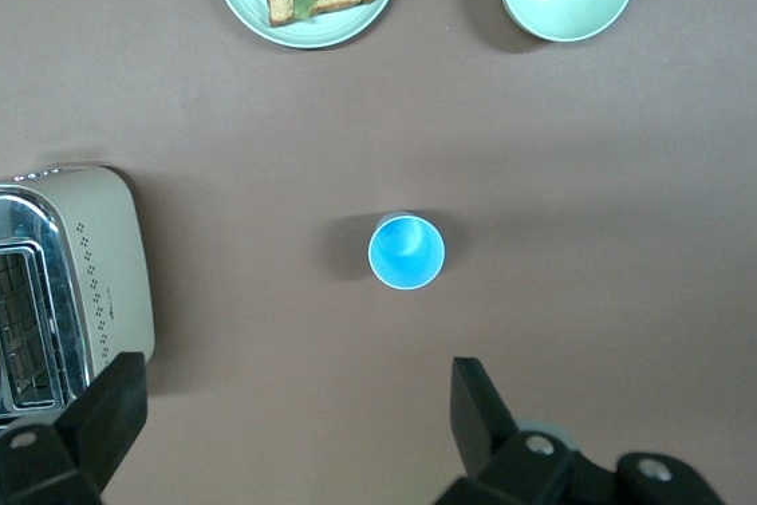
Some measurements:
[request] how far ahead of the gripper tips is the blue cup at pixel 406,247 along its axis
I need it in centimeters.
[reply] 43.6 cm.
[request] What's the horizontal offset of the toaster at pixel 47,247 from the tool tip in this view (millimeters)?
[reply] From here, 229 mm left.
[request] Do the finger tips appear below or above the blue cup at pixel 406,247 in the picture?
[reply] In the picture, the finger tips are below the blue cup at pixel 406,247.
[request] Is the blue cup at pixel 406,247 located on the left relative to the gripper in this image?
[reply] no
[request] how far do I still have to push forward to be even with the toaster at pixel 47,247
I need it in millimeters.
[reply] Approx. 268 mm.
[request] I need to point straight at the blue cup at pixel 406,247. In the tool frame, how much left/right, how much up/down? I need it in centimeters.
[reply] The gripper should go 9.5 cm right and 4.3 cm down.
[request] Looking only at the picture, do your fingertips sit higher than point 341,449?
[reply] Yes.
